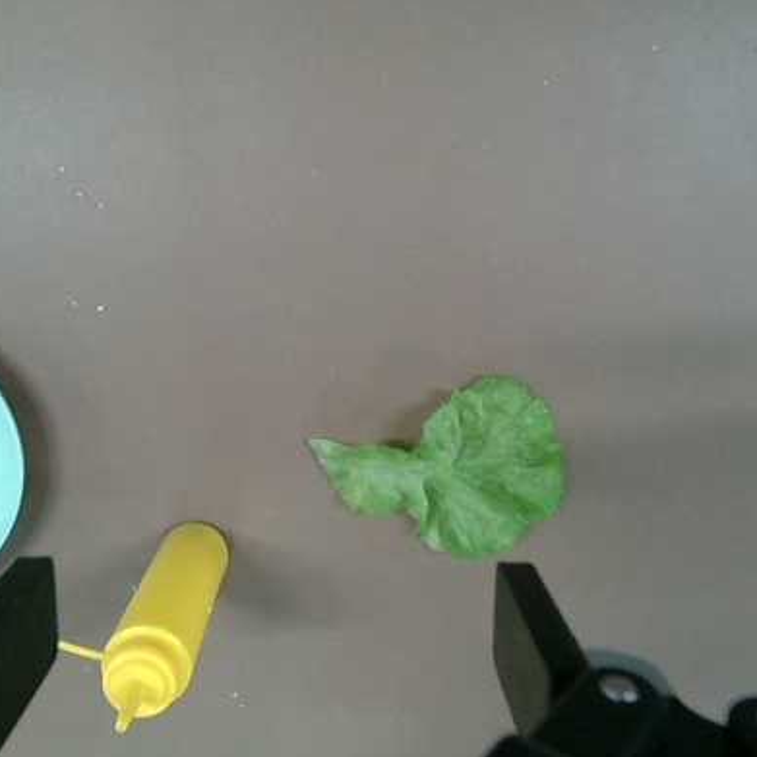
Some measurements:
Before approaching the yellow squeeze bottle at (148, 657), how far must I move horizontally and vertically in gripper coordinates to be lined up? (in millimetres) Shift 81 mm left and 143 mm down.
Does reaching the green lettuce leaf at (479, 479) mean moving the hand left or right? For the green lettuce leaf at (479, 479), it's right.
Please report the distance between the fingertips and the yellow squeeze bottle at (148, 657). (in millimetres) About 260 mm.
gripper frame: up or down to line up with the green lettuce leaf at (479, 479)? The gripper should go down.
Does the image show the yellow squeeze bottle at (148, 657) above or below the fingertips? The yellow squeeze bottle at (148, 657) appears below the fingertips in the image.
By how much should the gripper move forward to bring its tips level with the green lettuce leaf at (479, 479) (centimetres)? Still 33.2 cm.
